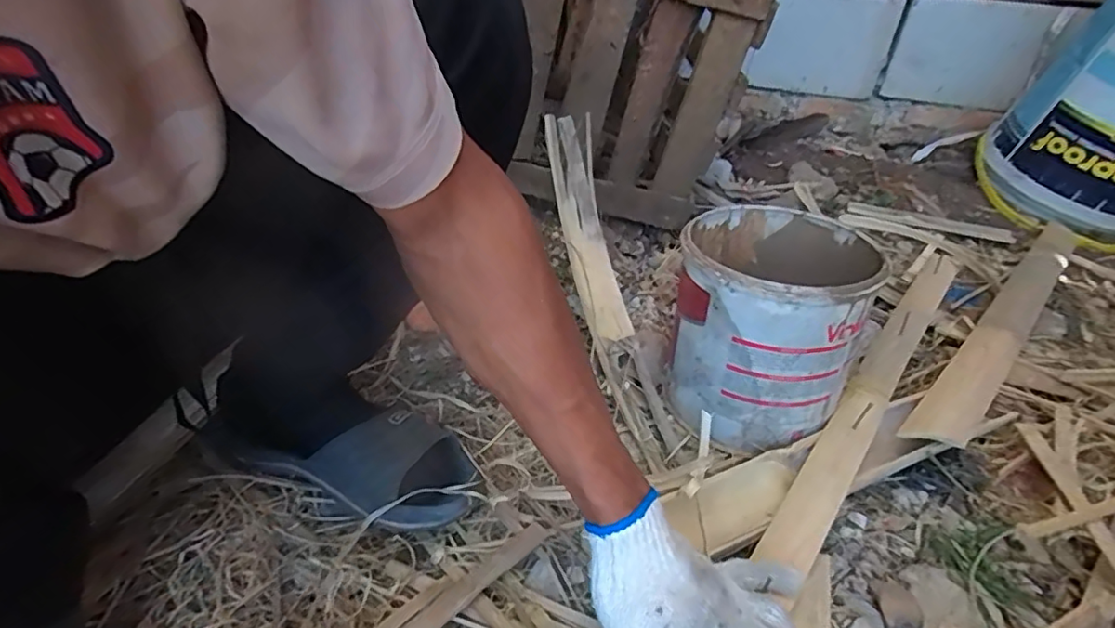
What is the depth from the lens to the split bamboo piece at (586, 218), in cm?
65.6
